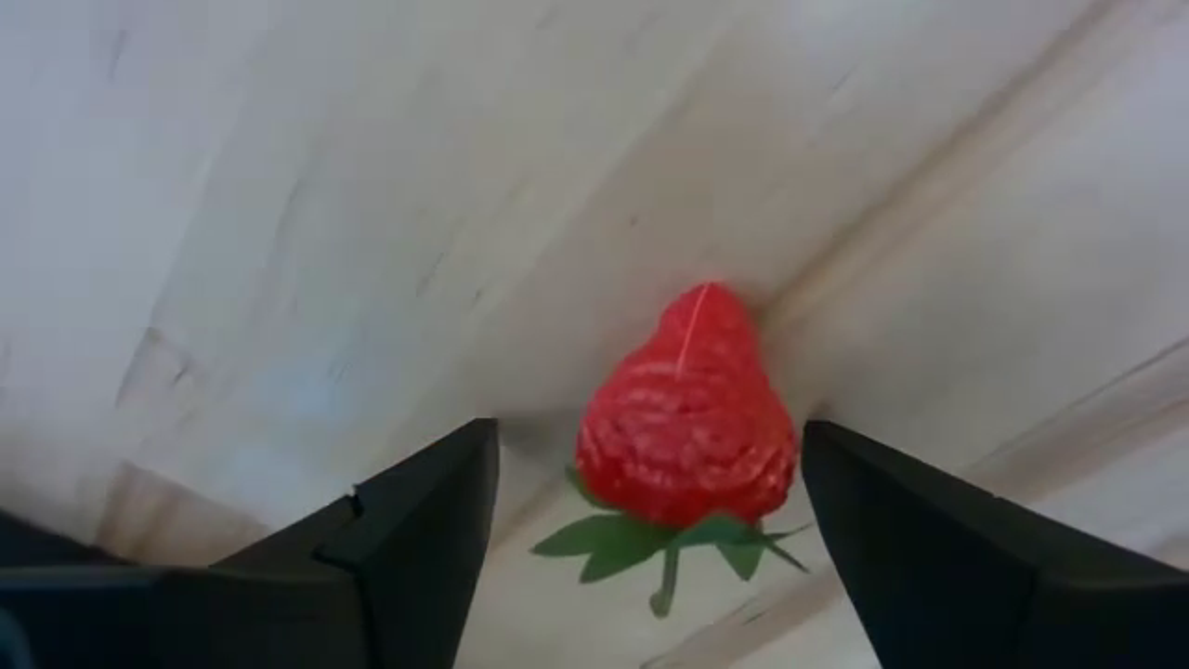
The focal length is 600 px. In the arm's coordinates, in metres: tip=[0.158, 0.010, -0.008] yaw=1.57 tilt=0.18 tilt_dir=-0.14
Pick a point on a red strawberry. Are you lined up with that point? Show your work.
Red strawberry: pixel (688, 419)
Spot straight below the gripper: (655, 445)
Gap right in the image ≈ 0.002 m
Gap up in the image ≈ 0.022 m
Image right, in the arm's axes = (cos(yaw), sin(yaw)) = (cos(1.57), sin(1.57)) = (0.001, 1.000)
Image up, in the arm's axes = (-sin(yaw), cos(yaw)) = (-1.000, 0.001)
Move = gap right · image right + gap up · image up = 0.002 · (0.001, 1.000) + 0.022 · (-1.000, 0.001) = (-0.022, 0.002) m
New position = tip + move = (0.158, 0.010) + (-0.022, 0.002) = (0.136, 0.012) m
Distance to move = √((-0.022)² + 0.002²) = 0.022 m
Lined up (within 0.02 m)? 0.022 ≥ 0.02, so no
